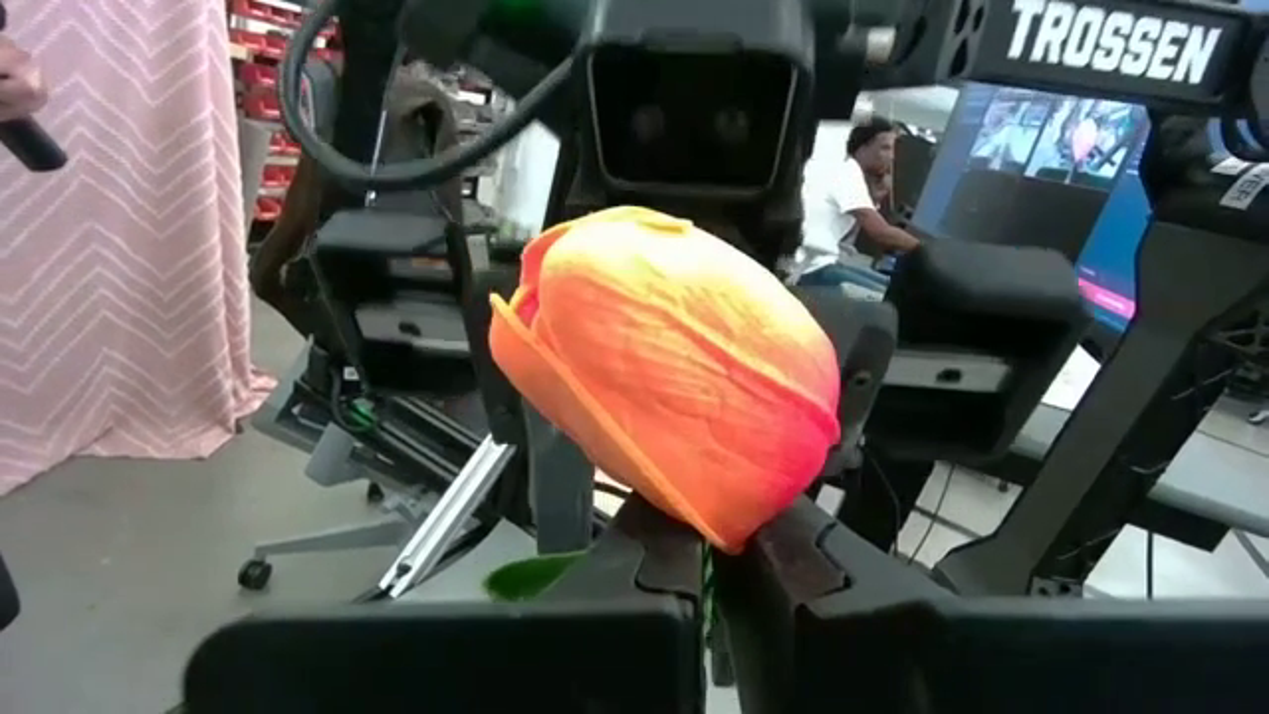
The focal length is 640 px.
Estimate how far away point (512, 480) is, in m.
0.538
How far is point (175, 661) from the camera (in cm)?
119.8
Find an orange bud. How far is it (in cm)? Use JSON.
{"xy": [675, 367], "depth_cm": 7.8}
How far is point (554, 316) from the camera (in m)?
0.081
